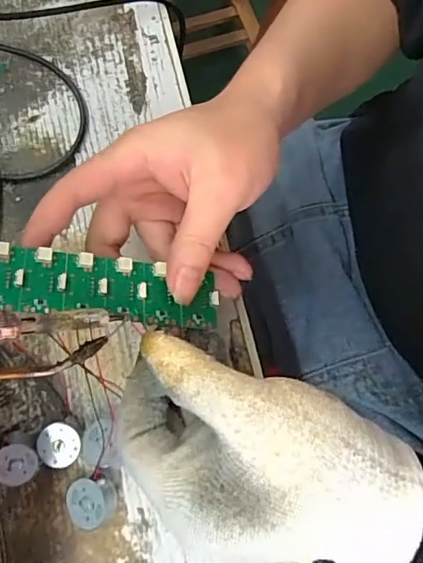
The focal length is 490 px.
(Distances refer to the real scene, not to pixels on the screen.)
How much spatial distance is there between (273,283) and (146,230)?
19.7cm

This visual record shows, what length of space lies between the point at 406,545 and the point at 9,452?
0.183 meters

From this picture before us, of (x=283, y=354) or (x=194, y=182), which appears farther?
(x=283, y=354)

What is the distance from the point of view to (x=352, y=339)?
41.1 centimetres

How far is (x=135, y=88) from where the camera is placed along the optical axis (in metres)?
0.327

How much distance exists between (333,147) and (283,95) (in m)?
0.211

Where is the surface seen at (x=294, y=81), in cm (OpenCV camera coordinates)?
(4.6, -11.7, 27.4)

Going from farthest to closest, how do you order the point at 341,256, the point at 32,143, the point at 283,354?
the point at 283,354, the point at 341,256, the point at 32,143

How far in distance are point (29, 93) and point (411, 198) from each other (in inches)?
11.25

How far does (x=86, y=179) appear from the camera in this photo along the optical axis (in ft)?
0.749

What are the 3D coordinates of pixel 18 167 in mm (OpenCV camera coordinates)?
(-131, -78, 306)

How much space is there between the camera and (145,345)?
0.226 m

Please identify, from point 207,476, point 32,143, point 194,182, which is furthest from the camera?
point 32,143

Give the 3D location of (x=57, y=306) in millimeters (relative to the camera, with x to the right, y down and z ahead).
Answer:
(-72, 10, 221)

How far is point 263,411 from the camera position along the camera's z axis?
0.208 m

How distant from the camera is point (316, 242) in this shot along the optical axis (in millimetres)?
418

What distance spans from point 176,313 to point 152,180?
0.069 metres

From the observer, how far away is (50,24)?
32.4cm

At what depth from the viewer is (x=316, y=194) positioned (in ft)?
1.421

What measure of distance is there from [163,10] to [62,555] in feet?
1.167

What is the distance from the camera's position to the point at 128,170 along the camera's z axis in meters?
0.233

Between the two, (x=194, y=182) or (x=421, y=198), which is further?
(x=421, y=198)
